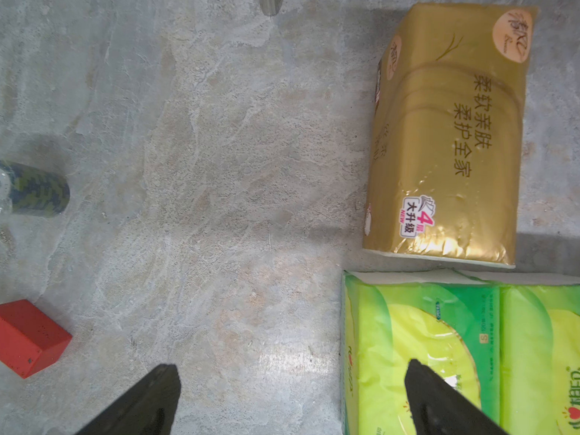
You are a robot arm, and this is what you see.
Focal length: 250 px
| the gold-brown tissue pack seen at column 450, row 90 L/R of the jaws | right |
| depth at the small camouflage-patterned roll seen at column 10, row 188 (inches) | 7.3 |
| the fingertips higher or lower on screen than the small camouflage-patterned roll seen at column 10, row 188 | lower |
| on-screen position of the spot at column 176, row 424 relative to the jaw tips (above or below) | below |
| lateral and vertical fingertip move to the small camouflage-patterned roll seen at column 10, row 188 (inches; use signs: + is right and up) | -8.4, 1.2 |
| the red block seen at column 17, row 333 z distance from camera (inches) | 8.0 |
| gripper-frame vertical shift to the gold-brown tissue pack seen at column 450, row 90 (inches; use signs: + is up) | 3.6 |
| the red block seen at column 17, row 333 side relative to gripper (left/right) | left |
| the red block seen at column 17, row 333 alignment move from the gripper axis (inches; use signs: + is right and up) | -8.9, -2.9 |
